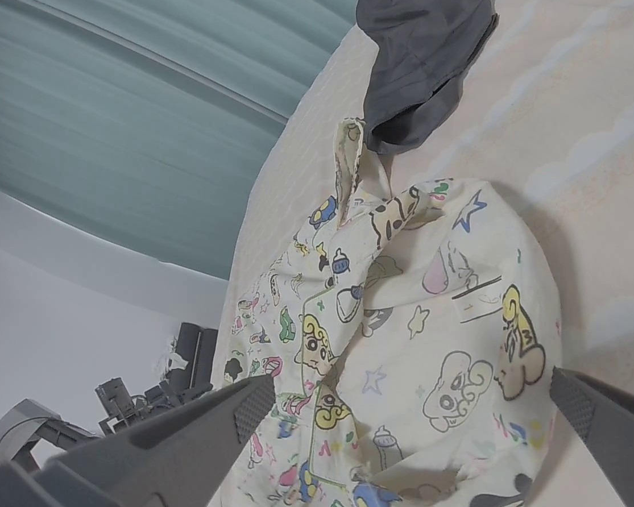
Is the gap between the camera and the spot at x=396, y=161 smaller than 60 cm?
yes
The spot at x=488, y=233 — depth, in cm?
11.5 cm
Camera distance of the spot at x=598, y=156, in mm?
90 mm
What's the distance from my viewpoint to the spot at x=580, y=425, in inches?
2.2 in
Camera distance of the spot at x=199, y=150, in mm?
1722 mm
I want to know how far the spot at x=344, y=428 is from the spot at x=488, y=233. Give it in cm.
16.7 cm
